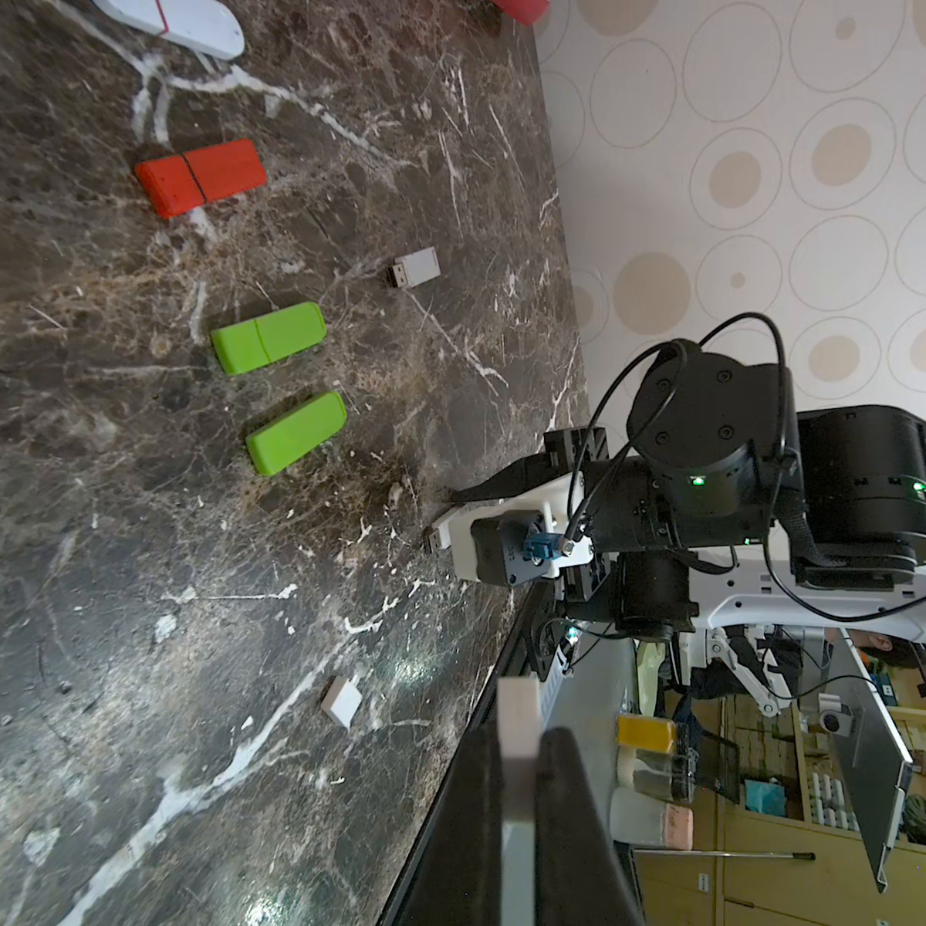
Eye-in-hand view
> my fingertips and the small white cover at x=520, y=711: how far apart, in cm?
1 cm
